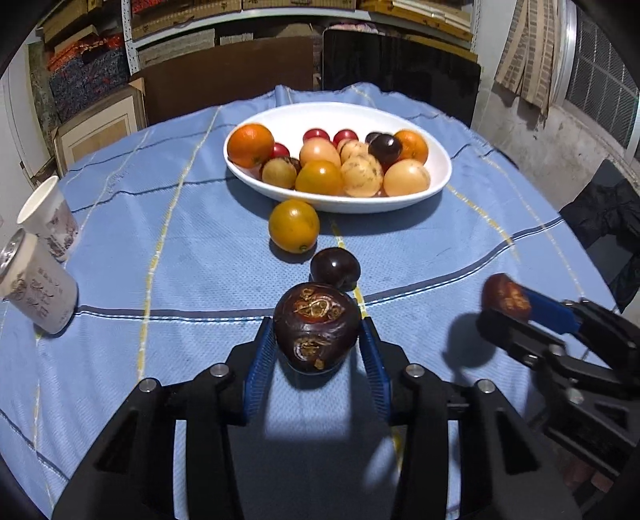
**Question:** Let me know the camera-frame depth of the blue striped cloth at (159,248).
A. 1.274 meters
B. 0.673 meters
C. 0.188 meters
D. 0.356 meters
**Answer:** C

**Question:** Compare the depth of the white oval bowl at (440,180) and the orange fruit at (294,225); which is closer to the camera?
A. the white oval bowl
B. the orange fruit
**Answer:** B

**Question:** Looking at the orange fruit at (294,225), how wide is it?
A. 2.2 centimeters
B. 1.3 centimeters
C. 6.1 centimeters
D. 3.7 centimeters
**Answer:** D

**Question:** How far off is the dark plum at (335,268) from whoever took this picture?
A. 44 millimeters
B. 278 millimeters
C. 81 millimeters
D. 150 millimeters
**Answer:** D

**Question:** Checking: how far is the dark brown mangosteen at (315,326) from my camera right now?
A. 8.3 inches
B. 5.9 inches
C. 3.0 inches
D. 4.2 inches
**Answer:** D

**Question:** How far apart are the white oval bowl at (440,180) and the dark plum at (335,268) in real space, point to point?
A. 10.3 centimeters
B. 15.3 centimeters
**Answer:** B

